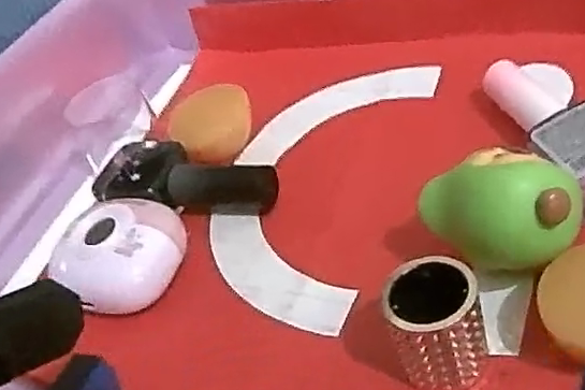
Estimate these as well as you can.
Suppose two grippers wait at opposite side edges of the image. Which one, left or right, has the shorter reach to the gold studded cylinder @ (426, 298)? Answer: right
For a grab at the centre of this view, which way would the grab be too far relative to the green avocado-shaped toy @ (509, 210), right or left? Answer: left
